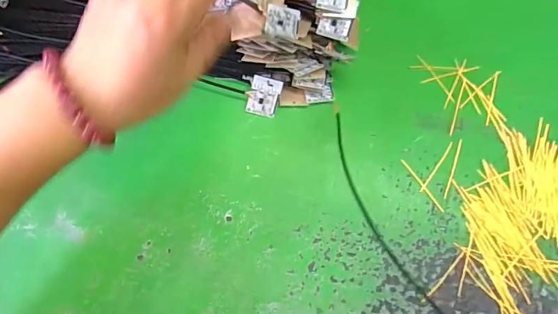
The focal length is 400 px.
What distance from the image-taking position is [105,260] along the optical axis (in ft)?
1.01

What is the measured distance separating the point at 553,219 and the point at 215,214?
10.72 inches

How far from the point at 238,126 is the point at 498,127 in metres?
0.23

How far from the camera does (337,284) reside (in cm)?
32.1

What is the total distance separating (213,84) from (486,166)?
239mm

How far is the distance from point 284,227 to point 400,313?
0.11 meters

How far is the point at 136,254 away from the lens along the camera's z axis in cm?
31.0

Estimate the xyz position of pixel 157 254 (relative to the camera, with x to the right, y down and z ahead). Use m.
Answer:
(-0.099, 0.079, 0.311)

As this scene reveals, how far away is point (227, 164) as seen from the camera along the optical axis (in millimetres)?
333

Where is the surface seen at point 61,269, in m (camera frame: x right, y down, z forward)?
(-0.178, 0.092, 0.303)

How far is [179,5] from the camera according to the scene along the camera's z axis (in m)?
0.19

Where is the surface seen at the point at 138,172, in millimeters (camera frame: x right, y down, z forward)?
(-117, 12, 317)

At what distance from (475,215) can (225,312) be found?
0.22 m

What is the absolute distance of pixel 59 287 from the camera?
301 mm

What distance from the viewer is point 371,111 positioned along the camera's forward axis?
0.36 meters

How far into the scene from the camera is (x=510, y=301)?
1.092 feet

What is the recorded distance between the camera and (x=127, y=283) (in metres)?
0.31

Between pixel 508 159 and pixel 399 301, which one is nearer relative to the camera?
pixel 399 301

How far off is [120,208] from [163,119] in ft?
0.27

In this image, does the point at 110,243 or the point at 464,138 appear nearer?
the point at 110,243
